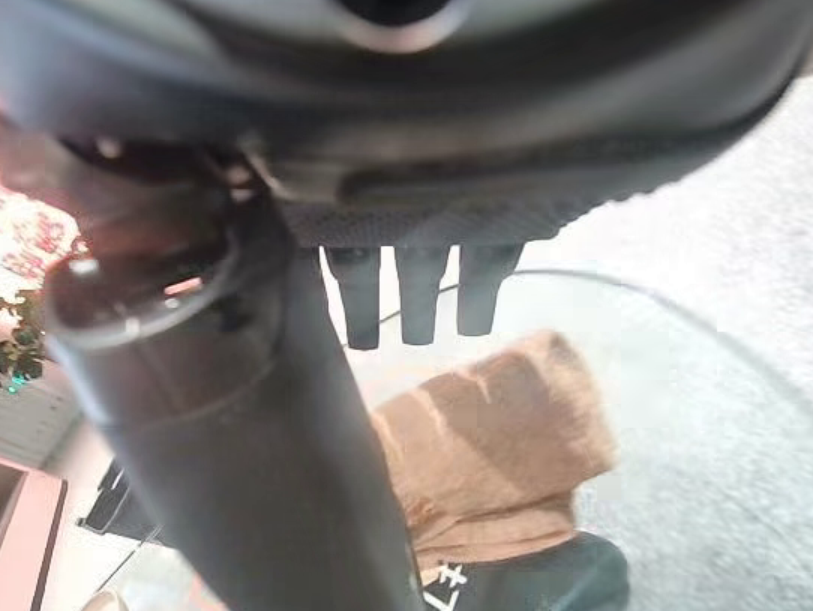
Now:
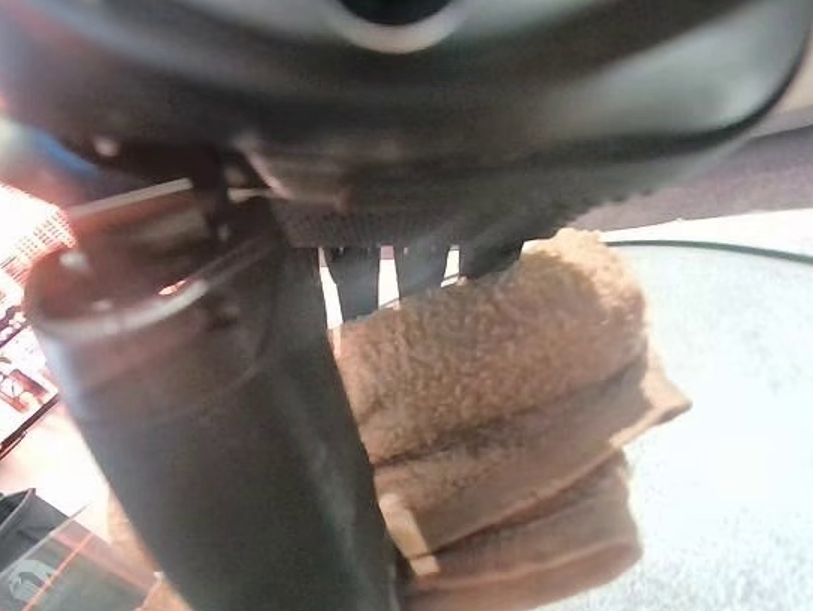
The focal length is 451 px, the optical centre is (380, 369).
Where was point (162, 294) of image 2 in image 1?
moved
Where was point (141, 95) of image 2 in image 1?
on the gripper
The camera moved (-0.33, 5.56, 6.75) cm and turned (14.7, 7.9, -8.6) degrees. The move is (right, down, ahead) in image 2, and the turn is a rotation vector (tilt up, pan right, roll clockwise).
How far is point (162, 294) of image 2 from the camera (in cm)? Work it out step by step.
In image 1: it moved, so can't triangulate
Depth by eye ≈ 5.6 cm
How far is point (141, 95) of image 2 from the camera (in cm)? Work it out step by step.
In image 1: it moves with the camera, so can't triangulate
Depth by eye ≈ 4.7 cm
